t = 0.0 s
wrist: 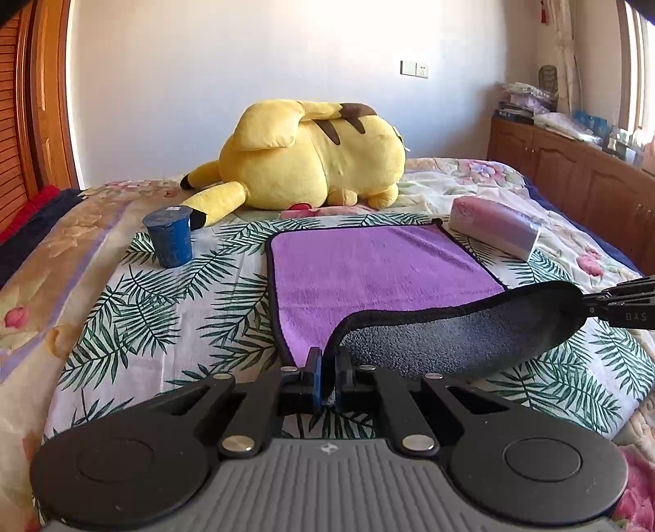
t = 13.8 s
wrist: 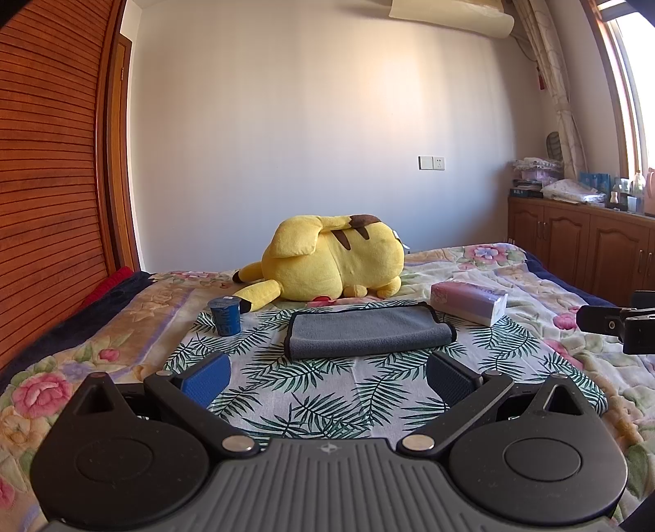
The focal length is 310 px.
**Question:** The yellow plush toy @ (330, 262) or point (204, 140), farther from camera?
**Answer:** point (204, 140)

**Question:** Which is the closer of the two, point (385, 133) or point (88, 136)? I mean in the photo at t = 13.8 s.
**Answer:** point (88, 136)

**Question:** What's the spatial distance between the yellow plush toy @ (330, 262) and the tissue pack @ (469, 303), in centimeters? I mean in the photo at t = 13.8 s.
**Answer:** 35.6 centimeters

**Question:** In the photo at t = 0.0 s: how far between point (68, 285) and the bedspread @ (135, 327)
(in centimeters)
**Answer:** 18.8 centimeters

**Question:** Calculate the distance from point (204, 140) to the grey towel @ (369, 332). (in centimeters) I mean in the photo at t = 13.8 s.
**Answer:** 160.0 centimeters

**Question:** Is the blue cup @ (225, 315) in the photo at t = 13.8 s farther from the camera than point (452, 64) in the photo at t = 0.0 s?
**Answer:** no

